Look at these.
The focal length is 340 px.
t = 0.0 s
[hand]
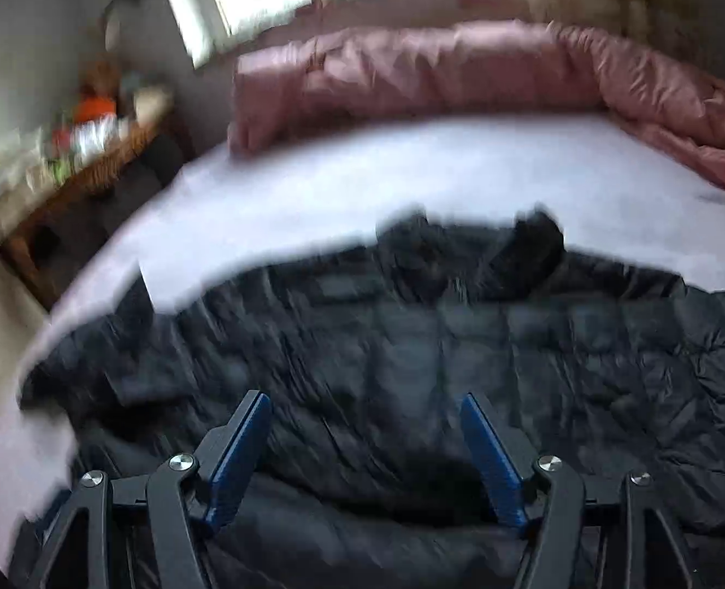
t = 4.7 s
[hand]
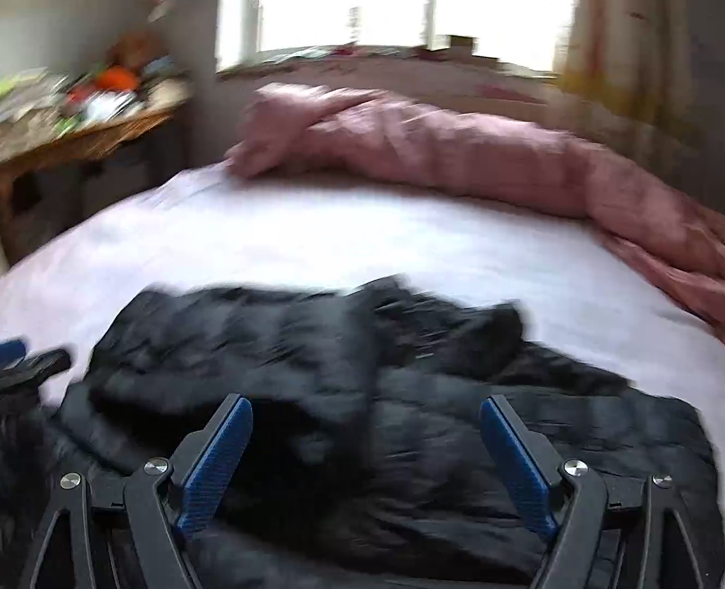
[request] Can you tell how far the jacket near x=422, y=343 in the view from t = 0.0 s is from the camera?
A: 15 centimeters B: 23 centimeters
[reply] B
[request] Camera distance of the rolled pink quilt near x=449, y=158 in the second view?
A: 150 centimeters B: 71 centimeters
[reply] B
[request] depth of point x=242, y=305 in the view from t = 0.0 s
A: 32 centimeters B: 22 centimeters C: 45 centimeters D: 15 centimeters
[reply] A
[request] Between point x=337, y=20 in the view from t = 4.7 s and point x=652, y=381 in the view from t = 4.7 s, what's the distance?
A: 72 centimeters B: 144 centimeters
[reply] B
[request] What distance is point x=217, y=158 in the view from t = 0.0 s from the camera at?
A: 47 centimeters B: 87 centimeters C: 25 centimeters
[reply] B
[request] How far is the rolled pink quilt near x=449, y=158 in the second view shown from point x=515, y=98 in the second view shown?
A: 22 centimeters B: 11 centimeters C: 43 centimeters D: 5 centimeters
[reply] C
